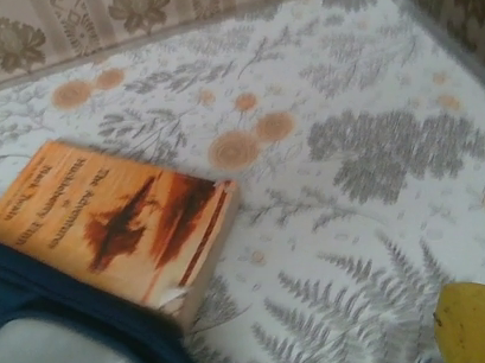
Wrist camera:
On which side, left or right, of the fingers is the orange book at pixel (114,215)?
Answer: Left
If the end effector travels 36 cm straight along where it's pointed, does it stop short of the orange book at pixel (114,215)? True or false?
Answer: False
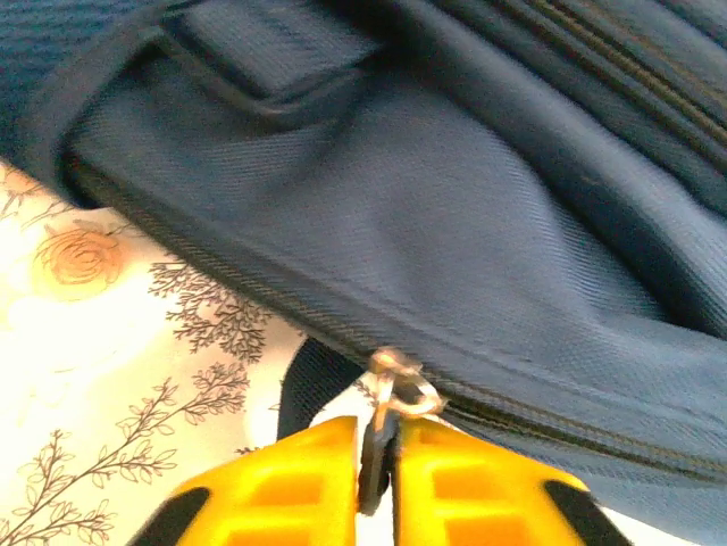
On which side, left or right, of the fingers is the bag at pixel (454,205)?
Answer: Right
